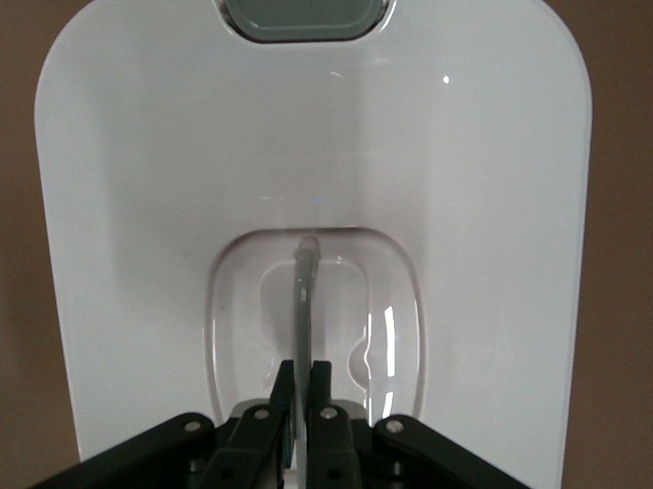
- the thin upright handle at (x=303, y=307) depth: 17.4 centimeters
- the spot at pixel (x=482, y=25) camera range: 15.8 centimeters
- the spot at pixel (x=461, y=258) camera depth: 17.8 centimeters
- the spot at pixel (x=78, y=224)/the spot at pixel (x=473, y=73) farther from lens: the spot at pixel (x=78, y=224)
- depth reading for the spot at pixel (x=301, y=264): 17.8 centimeters
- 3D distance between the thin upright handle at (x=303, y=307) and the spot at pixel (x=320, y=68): 10.2 centimeters
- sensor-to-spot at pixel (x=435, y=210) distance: 17.5 centimeters
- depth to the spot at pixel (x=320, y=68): 16.6 centimeters
